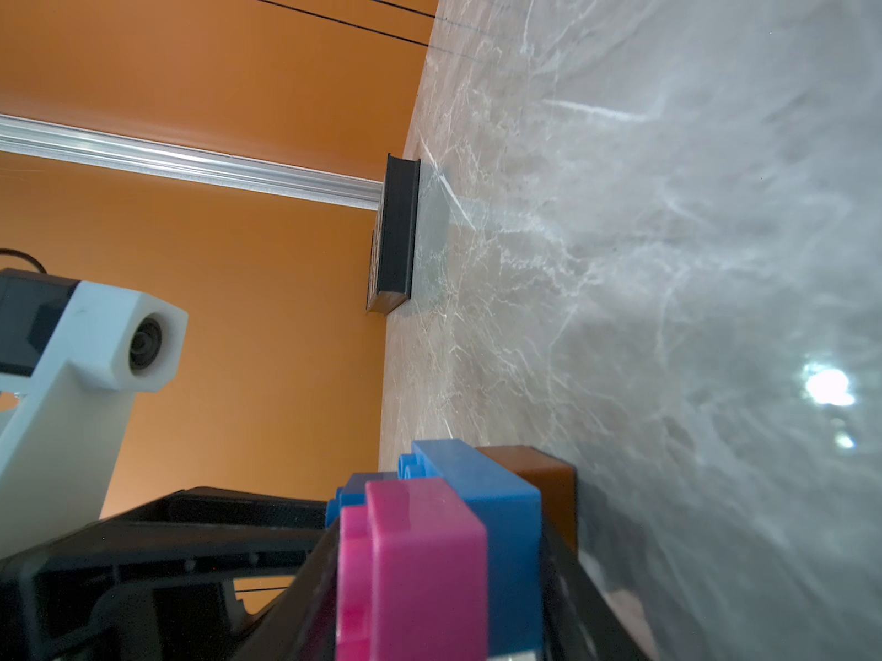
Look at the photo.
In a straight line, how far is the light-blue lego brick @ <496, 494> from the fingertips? 23 millimeters, roughly.
